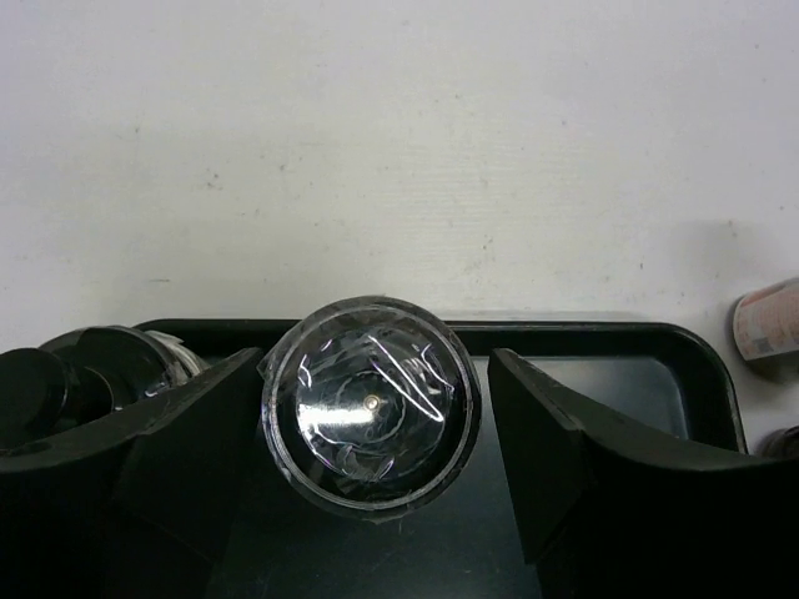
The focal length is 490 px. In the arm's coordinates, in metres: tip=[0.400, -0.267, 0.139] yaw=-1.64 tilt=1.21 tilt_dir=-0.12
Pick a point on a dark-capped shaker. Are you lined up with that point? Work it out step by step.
Dark-capped shaker: pixel (111, 361)
Spot straight below the gripper: (374, 360)
Error right in the image ≈ -0.079 m
Error up in the image ≈ 0.000 m
Image right, in the arm's axes = (cos(yaw), sin(yaw)) = (cos(-1.64), sin(-1.64)) = (-0.069, -0.998)
Image up, in the arm's axes = (-sin(yaw), cos(yaw)) = (0.998, -0.069)
Move = error right × image right + error up × image up = -0.079 × (-0.069, -0.998) + 0.000 × (0.998, -0.069) = (0.005, 0.079) m
Target = tip + move = (0.400, -0.267) + (0.005, 0.079) = (0.405, -0.188) m
Distance to move = √(0.005² + 0.079²) = 0.079 m
Lined up (within 0.02 m)? 0.079 ≥ 0.02, so no
